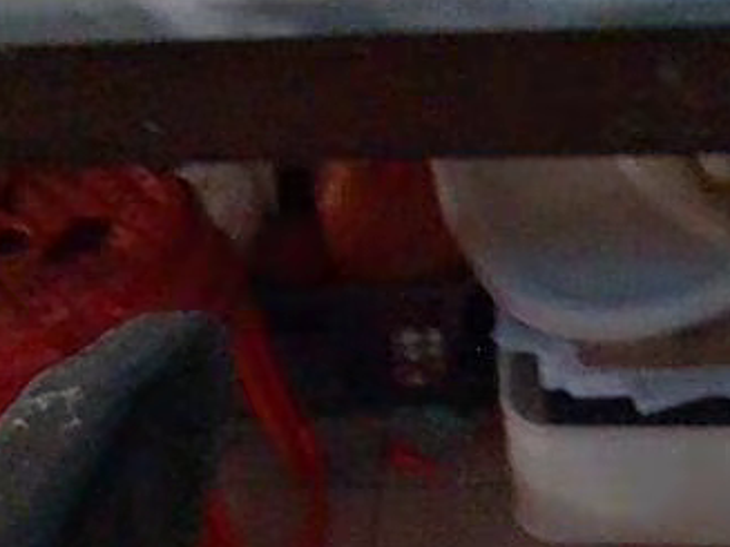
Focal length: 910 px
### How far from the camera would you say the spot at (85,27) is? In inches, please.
14.1 inches.

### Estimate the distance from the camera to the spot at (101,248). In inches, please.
25.9 inches.

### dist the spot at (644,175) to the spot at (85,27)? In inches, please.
26.9 inches.

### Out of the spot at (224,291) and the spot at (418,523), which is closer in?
The spot at (224,291).

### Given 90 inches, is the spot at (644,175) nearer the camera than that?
Yes.

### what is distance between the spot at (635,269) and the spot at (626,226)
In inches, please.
2.3 inches.

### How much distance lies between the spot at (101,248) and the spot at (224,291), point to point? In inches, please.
3.8 inches.

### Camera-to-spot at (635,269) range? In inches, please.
32.5 inches.

